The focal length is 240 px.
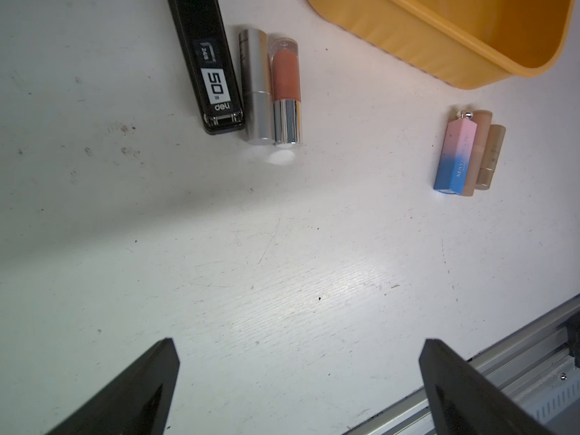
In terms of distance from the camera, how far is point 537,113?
0.278 m

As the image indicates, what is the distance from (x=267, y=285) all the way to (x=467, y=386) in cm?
16.3

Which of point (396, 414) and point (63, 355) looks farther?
point (396, 414)

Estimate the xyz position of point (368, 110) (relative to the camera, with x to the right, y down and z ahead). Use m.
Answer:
(0.074, -0.095, 0.226)

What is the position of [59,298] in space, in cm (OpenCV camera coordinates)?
(-16.0, 5.3, 18.2)

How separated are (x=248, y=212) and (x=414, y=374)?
0.800 ft

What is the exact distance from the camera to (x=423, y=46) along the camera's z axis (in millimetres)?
196

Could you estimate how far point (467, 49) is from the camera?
7.14 inches

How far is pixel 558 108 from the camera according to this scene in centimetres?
28.7

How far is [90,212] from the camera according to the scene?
0.183m

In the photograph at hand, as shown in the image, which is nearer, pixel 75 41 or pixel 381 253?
pixel 75 41

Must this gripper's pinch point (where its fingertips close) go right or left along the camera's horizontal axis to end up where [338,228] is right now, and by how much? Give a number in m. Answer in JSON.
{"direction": "right", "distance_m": 0.039}

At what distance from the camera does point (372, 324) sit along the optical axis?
0.243 meters

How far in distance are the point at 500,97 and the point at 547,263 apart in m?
0.214

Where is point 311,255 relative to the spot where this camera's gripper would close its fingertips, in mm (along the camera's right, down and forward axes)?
(13, -17, 127)

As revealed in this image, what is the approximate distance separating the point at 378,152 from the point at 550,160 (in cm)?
25.5

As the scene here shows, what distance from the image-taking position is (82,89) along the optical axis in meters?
0.177

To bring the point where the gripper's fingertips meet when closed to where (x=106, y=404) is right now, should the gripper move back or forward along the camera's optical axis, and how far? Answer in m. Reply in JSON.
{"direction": "back", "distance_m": 0.028}

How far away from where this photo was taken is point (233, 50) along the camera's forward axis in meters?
0.196

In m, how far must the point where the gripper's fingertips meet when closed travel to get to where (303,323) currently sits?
0.137

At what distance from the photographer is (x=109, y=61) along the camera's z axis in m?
0.179

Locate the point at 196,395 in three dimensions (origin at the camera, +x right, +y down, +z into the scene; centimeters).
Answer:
(-7.6, 13.7, 20.8)

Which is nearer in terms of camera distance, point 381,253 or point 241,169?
point 241,169

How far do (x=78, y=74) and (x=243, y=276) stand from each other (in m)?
0.176

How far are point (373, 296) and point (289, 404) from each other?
0.400ft
